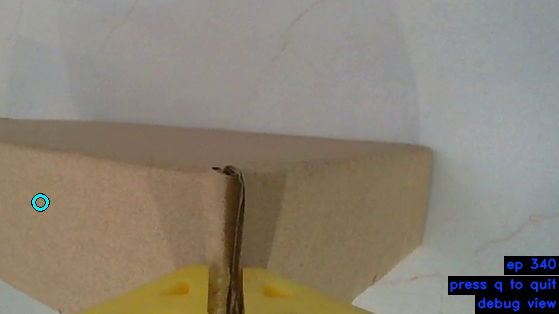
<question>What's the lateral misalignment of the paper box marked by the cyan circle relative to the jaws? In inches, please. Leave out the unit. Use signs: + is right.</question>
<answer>-2.3</answer>
